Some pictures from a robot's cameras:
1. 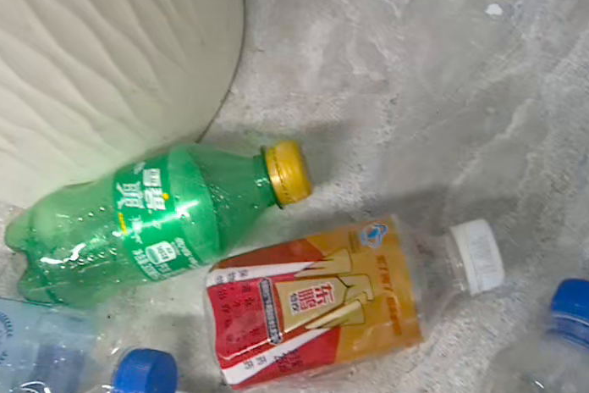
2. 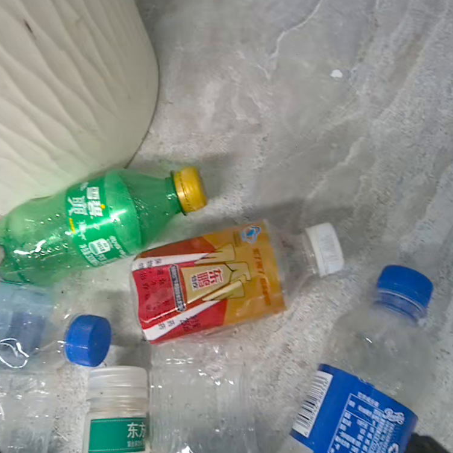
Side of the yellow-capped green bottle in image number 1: left.
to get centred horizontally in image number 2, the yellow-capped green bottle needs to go right.
